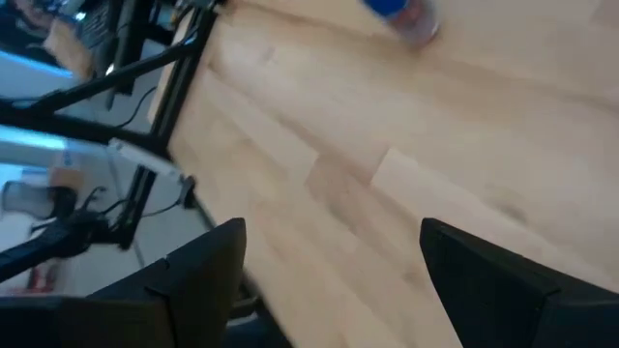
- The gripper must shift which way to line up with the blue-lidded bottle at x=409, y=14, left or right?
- right
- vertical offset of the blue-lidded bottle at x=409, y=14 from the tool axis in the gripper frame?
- up 89 millimeters
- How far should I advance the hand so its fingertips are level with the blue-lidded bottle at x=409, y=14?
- about 190 millimeters
